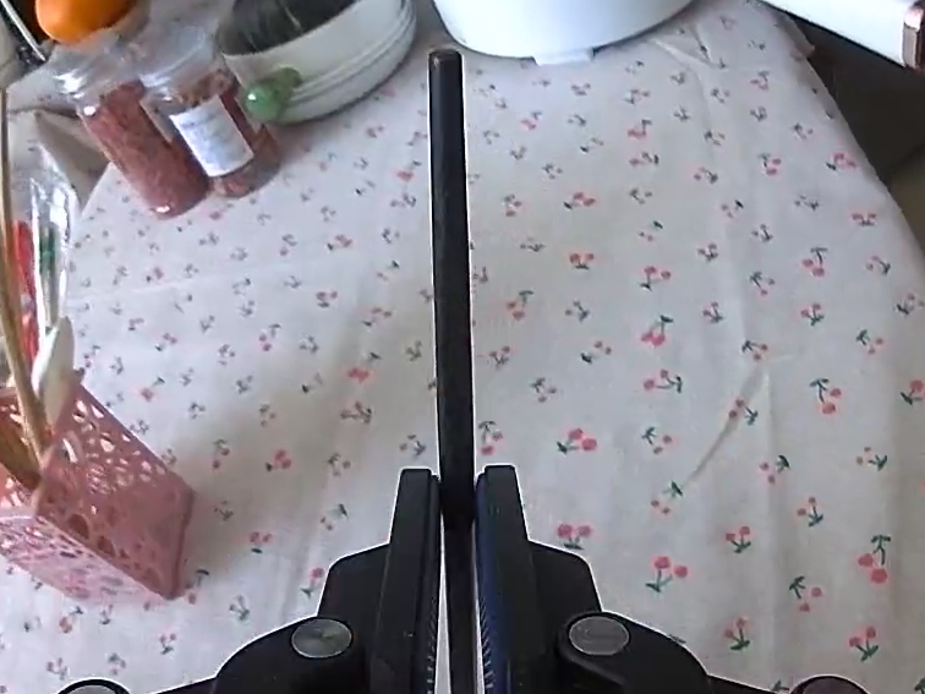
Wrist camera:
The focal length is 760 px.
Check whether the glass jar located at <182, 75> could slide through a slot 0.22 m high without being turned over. Yes.
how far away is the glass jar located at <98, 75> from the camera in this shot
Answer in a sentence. The distance between the camera and the glass jar located at <98, 75> comes out to 0.458 m.
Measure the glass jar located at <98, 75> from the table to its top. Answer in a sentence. The glass jar located at <98, 75> rises 0.151 m from the table.
